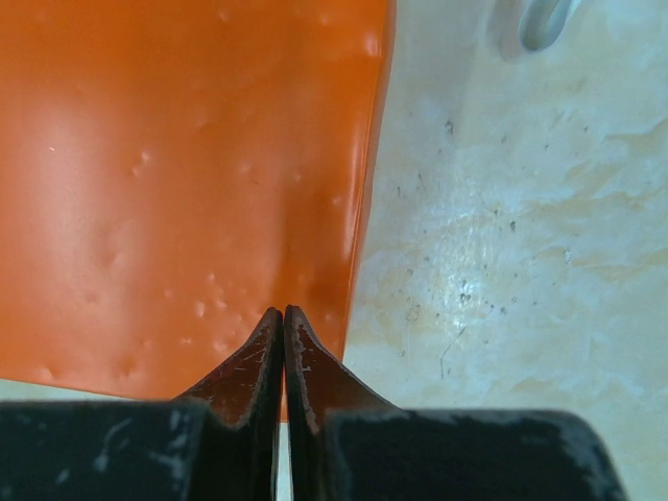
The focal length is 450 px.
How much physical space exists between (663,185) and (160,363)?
0.254m

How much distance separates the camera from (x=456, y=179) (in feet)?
0.724

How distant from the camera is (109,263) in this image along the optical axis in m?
0.211

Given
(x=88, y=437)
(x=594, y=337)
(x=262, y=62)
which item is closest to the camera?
(x=88, y=437)

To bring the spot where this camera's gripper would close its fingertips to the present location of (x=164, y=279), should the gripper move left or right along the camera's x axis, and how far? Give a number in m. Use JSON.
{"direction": "left", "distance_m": 0.066}

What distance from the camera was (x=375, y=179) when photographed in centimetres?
22.2

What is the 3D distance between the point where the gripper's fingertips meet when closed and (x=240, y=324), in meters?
0.076

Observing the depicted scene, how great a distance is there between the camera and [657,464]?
0.246 meters

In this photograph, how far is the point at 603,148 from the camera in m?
0.216

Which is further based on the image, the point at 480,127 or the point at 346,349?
the point at 346,349

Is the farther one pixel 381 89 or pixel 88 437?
pixel 381 89

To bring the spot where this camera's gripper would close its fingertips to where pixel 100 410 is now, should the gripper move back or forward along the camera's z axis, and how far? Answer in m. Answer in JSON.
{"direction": "back", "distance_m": 0.116}

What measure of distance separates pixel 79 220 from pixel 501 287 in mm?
208

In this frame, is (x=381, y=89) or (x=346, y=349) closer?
(x=381, y=89)

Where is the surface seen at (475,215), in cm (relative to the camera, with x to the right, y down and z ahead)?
(6.8, -1.7, 22.4)

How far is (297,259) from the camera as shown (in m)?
0.211

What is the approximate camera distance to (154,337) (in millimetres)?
218

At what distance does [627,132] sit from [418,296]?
0.120 metres

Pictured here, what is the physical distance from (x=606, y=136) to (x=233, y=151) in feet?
0.558

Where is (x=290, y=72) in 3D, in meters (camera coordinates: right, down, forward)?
(-0.019, -0.077, 0.194)

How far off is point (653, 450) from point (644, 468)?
0.011 metres

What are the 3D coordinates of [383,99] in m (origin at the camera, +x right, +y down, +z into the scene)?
(0.023, -0.071, 0.214)

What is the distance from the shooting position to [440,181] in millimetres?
221

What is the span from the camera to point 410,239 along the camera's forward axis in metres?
0.227

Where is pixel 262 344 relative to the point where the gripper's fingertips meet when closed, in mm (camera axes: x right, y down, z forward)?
(0, 1, -43)

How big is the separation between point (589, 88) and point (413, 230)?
0.099m

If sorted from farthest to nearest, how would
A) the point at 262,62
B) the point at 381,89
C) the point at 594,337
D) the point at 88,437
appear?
the point at 594,337, the point at 381,89, the point at 262,62, the point at 88,437
